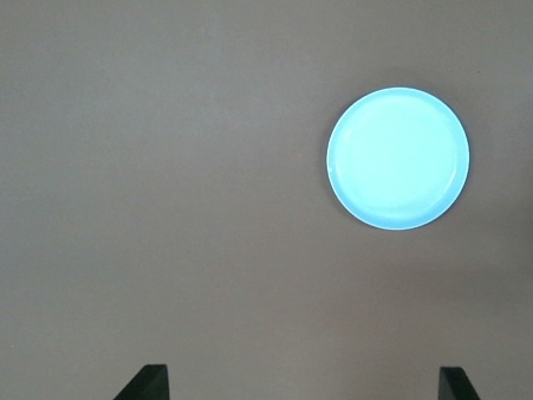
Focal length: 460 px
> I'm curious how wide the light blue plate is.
184 mm.
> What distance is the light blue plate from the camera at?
613 mm.
